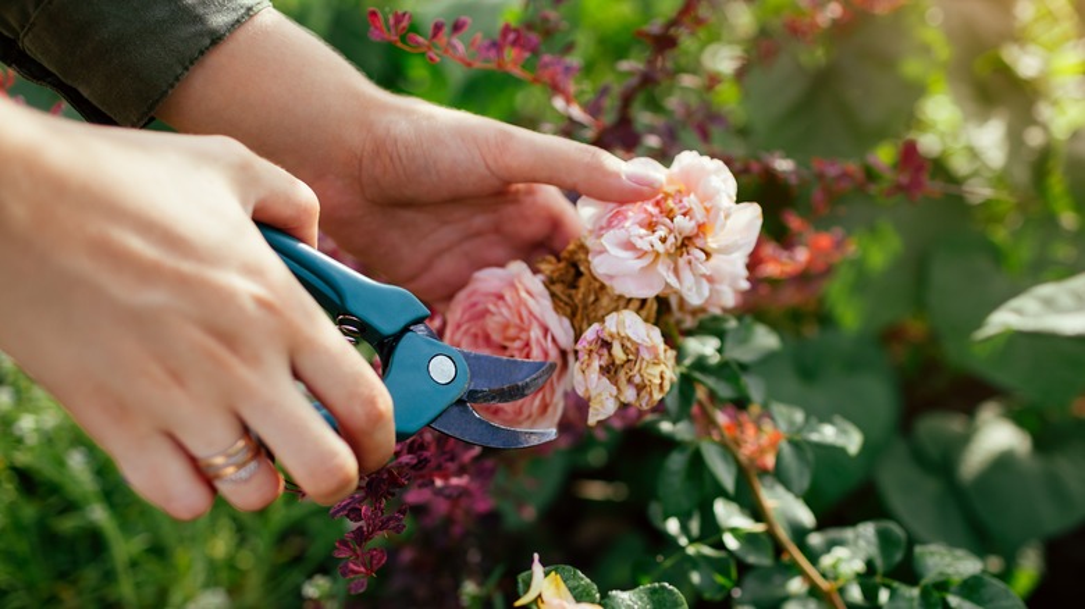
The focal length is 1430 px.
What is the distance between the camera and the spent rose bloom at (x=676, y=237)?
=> Estimated at 607 mm.
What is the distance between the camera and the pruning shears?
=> Estimated at 578 mm.
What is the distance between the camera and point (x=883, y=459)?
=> Estimated at 885 mm.
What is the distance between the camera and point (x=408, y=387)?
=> Estimated at 573 mm.
